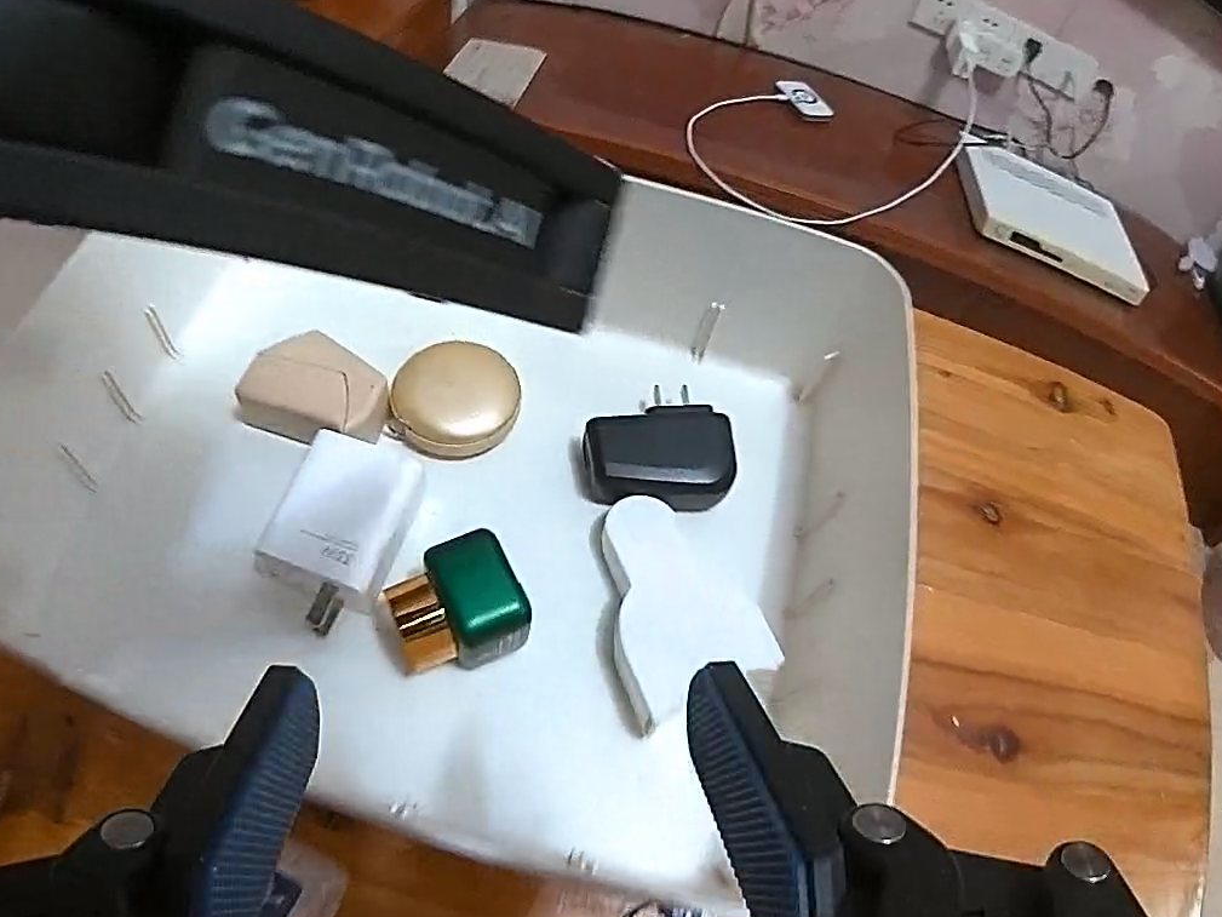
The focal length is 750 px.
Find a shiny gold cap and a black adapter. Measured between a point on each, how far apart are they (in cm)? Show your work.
Shiny gold cap: at (417, 611), depth ≈ 23.7 cm
Black adapter: at (665, 452), depth ≈ 28.0 cm
Offset across the image ≈ 10.4 cm
Depth offset = 28.0 - 23.7 = 4.3 cm
Straight-line distance = √(offset across the image² + depth offset²) = √(10.4² + 4.3²) = 11.3 cm
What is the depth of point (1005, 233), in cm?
80.8
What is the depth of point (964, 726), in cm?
25.2
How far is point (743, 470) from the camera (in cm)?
30.3
